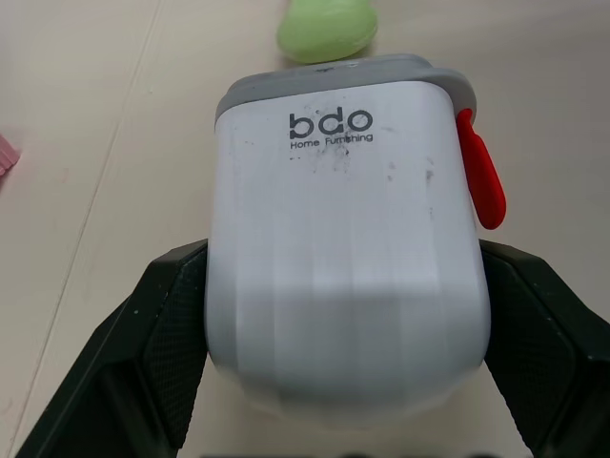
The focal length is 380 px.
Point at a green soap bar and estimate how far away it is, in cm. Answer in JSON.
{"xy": [320, 31], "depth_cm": 16.4}
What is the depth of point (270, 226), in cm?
7.8
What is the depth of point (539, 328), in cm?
6.3
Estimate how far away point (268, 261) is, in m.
0.074
